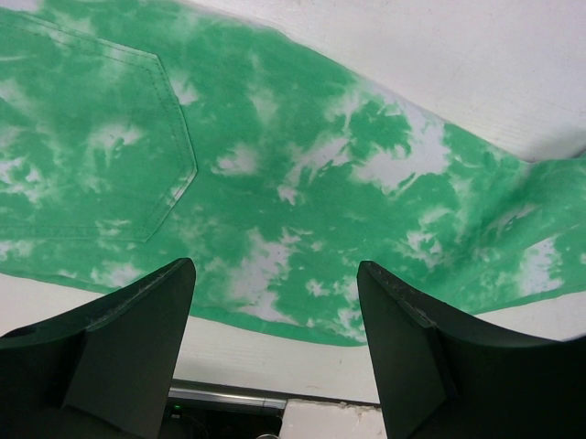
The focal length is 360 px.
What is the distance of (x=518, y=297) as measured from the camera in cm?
34.1

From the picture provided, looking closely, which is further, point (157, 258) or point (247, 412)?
point (247, 412)

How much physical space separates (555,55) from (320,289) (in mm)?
268

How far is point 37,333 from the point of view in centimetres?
7.1

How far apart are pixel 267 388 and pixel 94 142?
0.257 metres

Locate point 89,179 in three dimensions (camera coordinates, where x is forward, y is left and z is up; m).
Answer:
(0.263, 0.148, 0.034)

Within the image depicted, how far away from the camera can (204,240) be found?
286mm

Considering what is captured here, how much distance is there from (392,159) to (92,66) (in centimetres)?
22.9

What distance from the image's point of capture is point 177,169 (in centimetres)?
26.8

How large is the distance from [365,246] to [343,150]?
0.081m

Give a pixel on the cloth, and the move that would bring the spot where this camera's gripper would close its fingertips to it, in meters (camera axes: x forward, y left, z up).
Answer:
[302, 183], offset (0.134, -0.016, 0.050)

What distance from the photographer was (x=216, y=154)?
0.882 ft

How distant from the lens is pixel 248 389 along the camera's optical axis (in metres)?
0.333

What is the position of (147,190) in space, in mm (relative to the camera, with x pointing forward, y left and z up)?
(268, 107, 26)

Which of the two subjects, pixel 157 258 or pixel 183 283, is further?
pixel 157 258

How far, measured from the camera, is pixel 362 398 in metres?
0.352

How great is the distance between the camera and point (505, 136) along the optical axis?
0.296 metres

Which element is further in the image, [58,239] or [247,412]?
[247,412]
